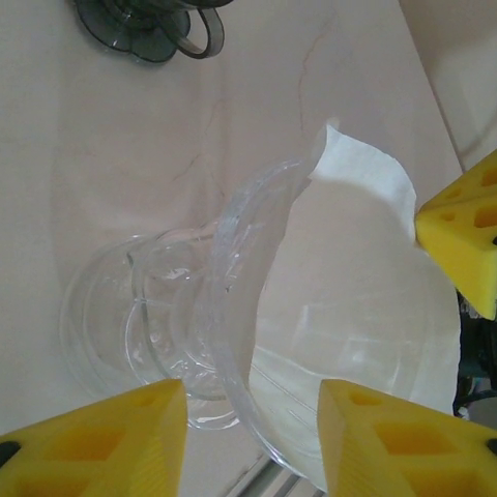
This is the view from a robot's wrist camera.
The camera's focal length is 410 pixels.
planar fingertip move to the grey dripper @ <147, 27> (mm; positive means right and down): [-76, -89]
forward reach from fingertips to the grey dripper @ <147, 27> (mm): 264
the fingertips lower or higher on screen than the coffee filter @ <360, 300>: lower
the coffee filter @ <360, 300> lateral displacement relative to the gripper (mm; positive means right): 42
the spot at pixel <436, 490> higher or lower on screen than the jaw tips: lower
